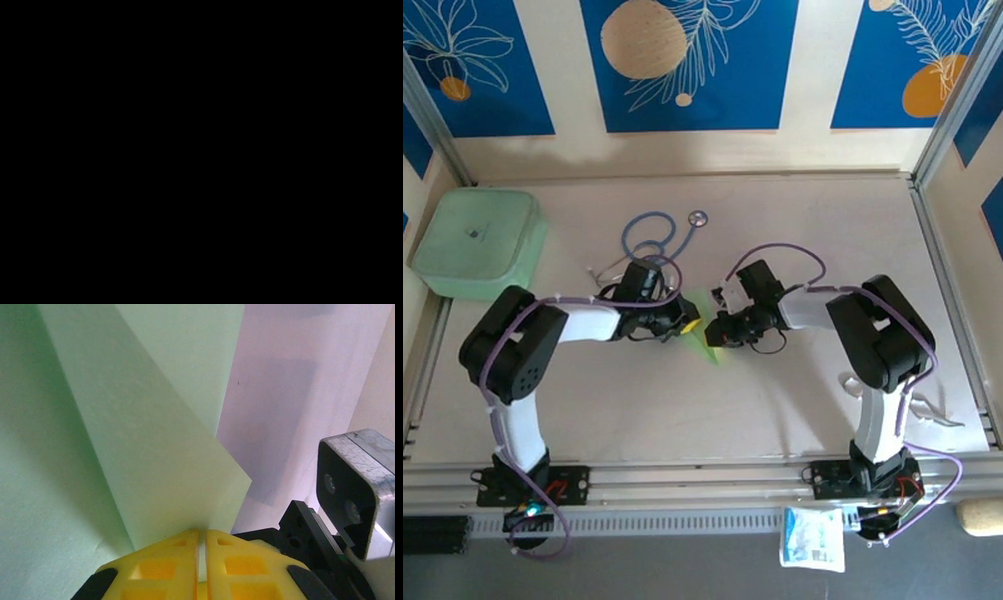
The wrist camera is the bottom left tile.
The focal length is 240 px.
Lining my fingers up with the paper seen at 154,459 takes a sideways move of 1.6 cm left.
